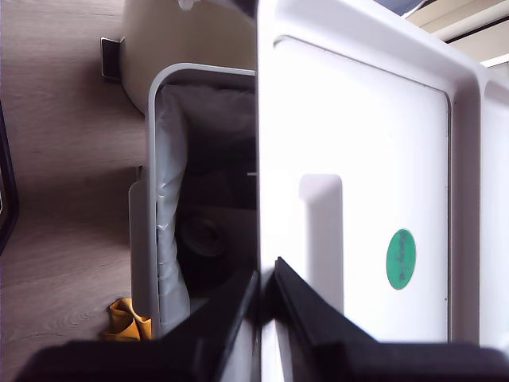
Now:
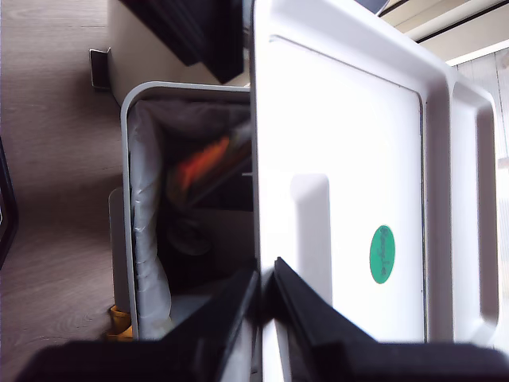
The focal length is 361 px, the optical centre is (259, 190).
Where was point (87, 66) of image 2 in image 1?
[97, 55]
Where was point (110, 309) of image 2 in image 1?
[109, 308]
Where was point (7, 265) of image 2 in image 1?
[5, 257]
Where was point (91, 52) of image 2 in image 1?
[103, 41]
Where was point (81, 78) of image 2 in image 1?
[91, 67]
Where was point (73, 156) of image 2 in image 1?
[79, 147]
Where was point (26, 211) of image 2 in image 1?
[27, 201]
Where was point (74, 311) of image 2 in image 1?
[72, 307]
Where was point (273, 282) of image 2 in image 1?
on the gripper
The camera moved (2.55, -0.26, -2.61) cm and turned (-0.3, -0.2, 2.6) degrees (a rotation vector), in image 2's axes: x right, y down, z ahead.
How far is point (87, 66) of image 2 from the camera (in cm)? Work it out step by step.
Same point in image 1: (97, 55)
Lens distortion: small
With the camera's turn undone = (97, 55) rotated by (0.3, 0.2, -2.6) degrees = (92, 61)
Shift in x = 92 - 87 = 5 px, too small to triangulate
Depth by eye ~ 85.7 cm
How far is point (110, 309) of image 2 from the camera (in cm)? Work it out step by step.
Same point in image 1: (109, 308)
Lens distortion: small
With the camera's turn undone = (109, 308) rotated by (0.3, 0.2, -2.6) degrees = (116, 312)
Shift in x = 116 - 110 = 6 px, too small to triangulate
Depth by eye ~ 89.6 cm
